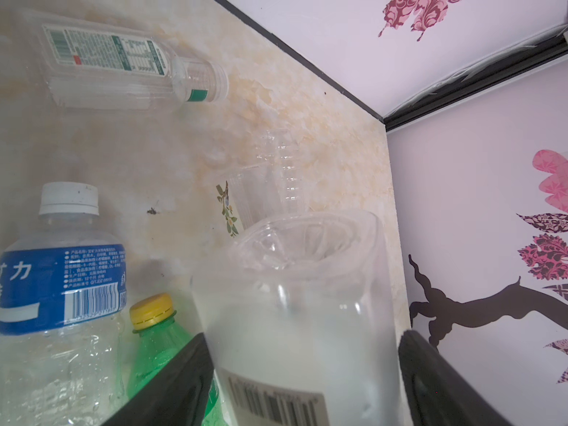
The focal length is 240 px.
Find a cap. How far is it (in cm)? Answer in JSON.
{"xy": [64, 196], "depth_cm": 16.8}
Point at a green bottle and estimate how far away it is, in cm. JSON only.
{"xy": [164, 337], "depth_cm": 20.1}
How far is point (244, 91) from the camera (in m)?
0.36
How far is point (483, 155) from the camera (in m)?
0.59
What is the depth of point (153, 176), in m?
0.25
